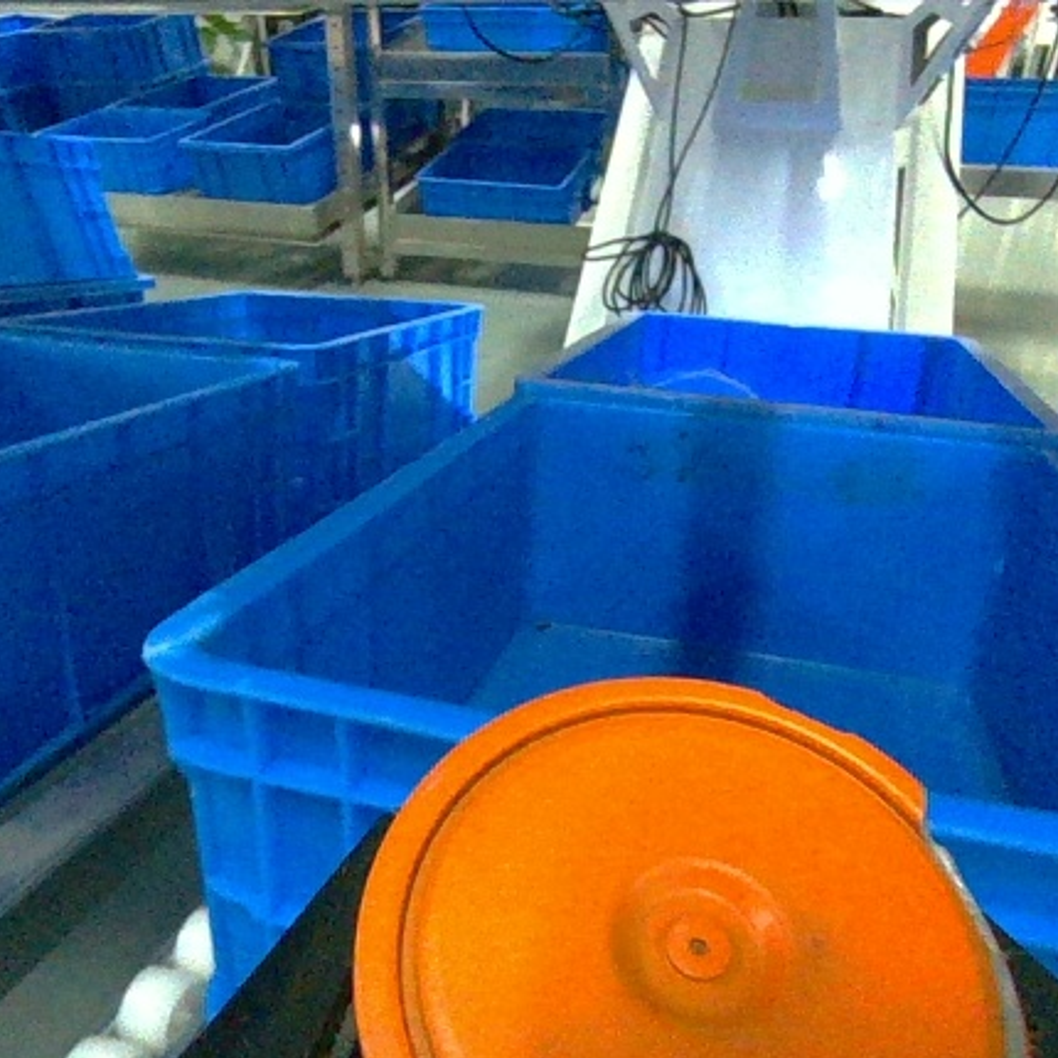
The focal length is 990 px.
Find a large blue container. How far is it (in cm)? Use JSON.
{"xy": [943, 382], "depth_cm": 96.3}
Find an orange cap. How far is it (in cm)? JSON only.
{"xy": [670, 941], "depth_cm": 6.3}
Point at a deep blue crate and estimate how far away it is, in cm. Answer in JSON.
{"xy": [1029, 665], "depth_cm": 51.9}
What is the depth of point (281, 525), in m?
0.745
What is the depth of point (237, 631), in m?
0.309
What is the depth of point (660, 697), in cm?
7.2
